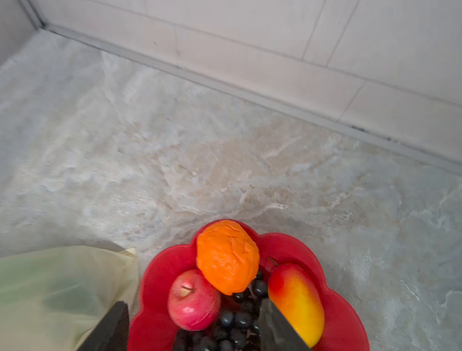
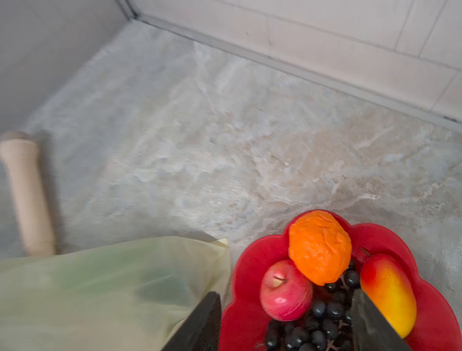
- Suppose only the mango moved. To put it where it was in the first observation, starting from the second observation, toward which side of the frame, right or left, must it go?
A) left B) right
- A)
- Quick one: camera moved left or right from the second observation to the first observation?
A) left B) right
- B)
